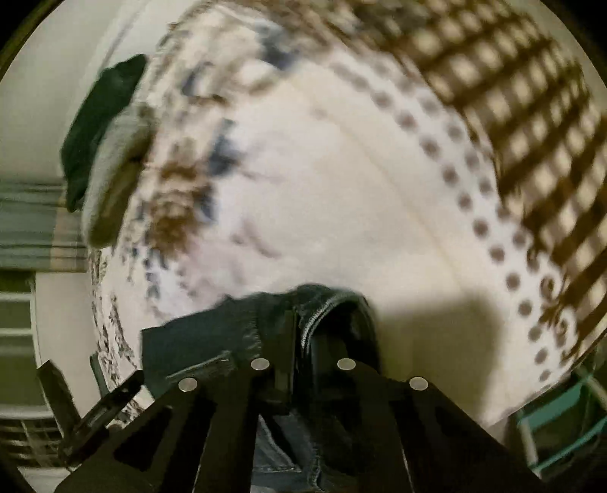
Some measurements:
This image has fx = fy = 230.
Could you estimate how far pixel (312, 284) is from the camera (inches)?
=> about 5.9 inches
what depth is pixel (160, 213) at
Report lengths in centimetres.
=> about 26.6 centimetres
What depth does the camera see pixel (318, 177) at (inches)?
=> about 5.6 inches
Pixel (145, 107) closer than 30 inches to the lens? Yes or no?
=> yes
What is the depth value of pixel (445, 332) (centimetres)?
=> about 10.4 centimetres
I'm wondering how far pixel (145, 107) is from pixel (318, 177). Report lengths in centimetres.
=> about 48.2 centimetres
